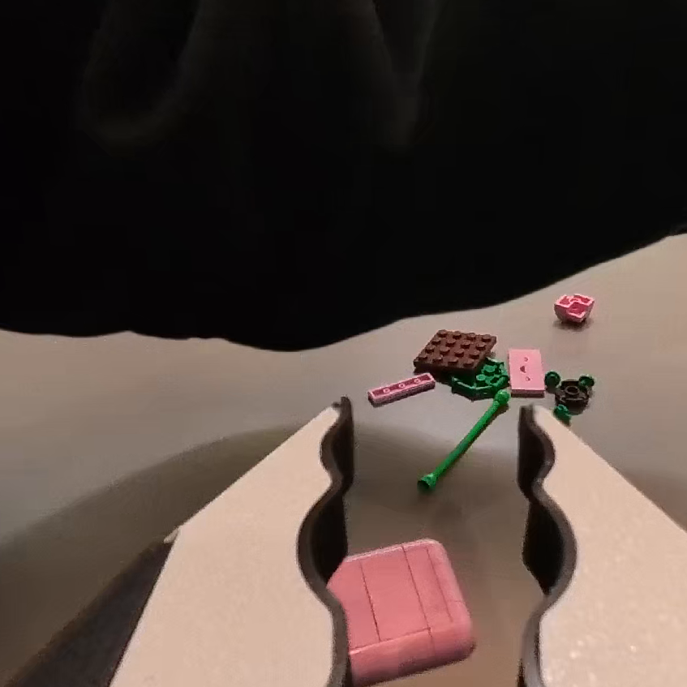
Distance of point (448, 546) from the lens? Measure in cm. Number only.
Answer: 23.3
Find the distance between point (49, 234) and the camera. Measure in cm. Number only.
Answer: 22.6
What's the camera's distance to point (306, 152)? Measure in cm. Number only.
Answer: 21.5
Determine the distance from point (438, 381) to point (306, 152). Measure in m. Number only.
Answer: 0.138
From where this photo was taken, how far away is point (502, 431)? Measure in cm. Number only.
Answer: 28.2
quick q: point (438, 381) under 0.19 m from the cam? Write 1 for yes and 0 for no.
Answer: 0
